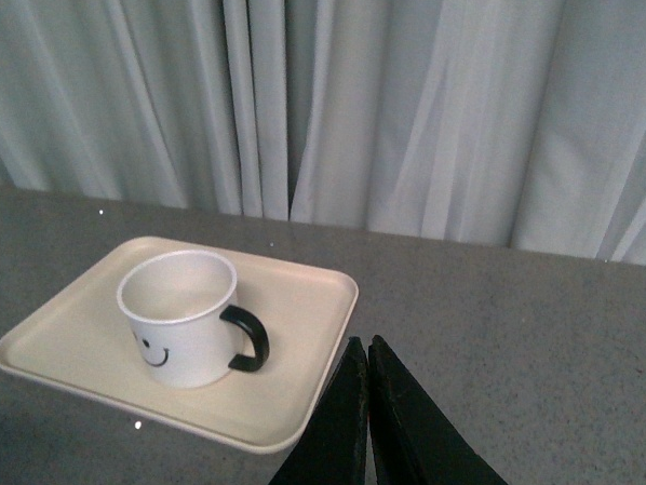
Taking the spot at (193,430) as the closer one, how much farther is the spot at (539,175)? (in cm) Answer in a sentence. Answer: That's about 15.8 centimeters.
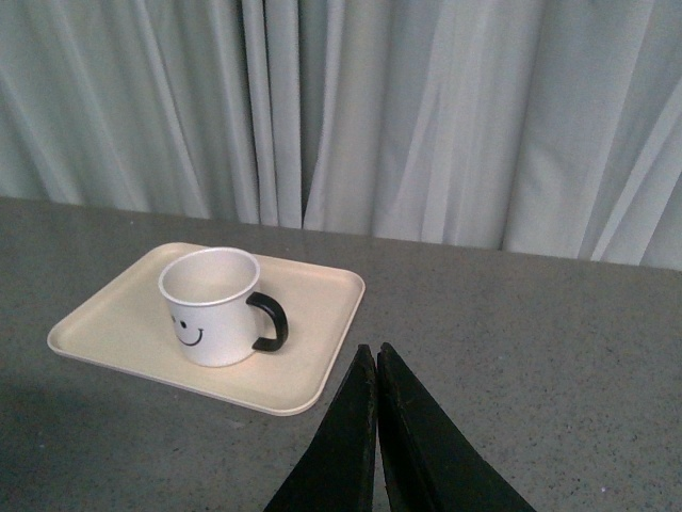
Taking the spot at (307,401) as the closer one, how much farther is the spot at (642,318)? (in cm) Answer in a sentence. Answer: That's about 9.5 centimeters.
